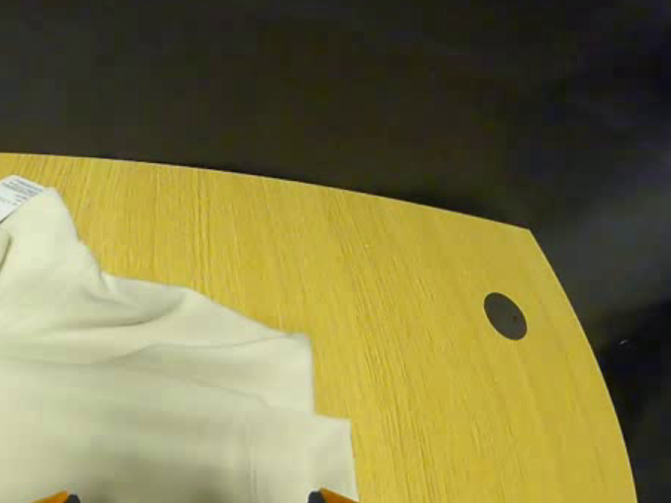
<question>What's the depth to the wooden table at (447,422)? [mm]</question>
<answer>351 millimetres.</answer>
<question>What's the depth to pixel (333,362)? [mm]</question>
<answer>340 millimetres.</answer>
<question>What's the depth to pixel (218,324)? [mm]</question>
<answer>312 millimetres.</answer>
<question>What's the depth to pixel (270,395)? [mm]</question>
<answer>290 millimetres.</answer>
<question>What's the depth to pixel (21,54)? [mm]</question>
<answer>252 millimetres.</answer>
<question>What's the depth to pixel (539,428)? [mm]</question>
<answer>402 millimetres.</answer>
